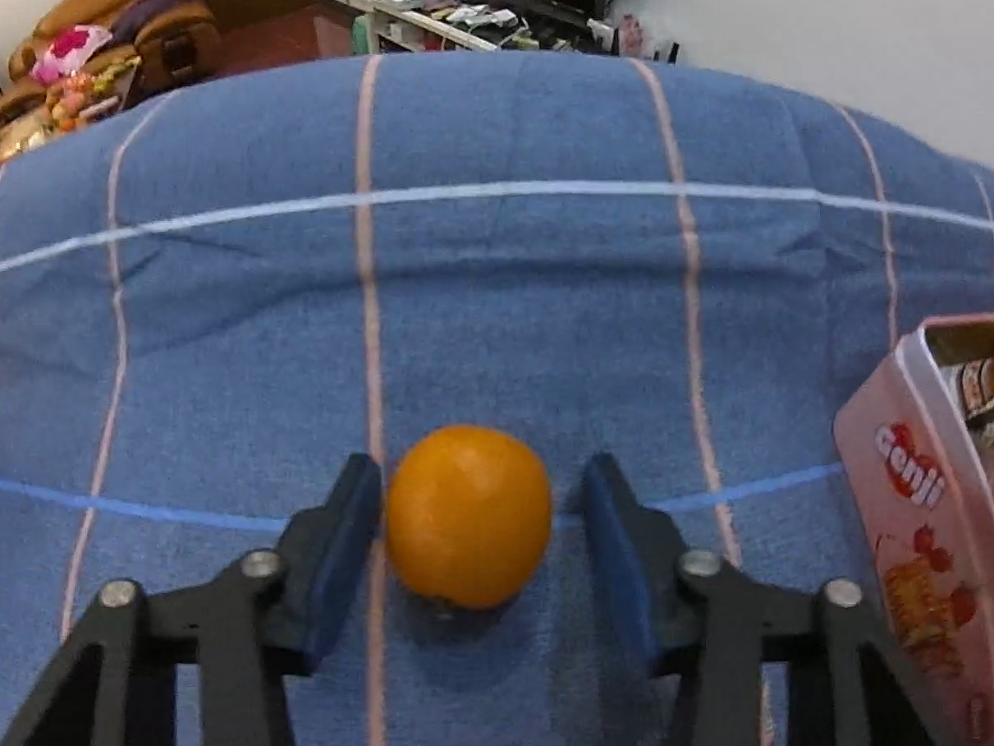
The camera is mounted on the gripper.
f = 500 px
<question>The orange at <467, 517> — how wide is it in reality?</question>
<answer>Roughly 3.6 cm.</answer>
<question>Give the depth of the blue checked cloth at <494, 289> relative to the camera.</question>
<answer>Roughly 13.8 cm.</answer>
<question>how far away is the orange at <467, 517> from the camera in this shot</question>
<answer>Roughly 9.4 cm.</answer>
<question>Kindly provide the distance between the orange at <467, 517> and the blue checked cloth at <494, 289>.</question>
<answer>Roughly 6.5 cm.</answer>
